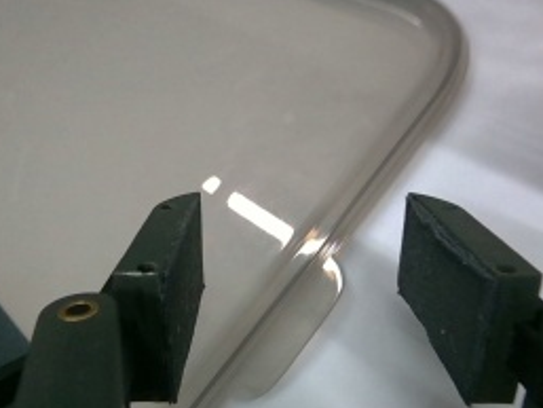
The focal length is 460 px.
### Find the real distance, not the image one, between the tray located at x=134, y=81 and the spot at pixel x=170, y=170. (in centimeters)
approximately 4.9 cm

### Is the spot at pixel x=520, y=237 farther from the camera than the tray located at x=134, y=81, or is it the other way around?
the tray located at x=134, y=81

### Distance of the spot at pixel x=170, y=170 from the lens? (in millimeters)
approximately 156 mm

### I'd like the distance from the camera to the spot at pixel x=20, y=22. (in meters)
approximately 0.222 m

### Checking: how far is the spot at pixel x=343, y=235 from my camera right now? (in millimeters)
approximately 131 mm

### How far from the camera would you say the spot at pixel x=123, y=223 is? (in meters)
approximately 0.151 m

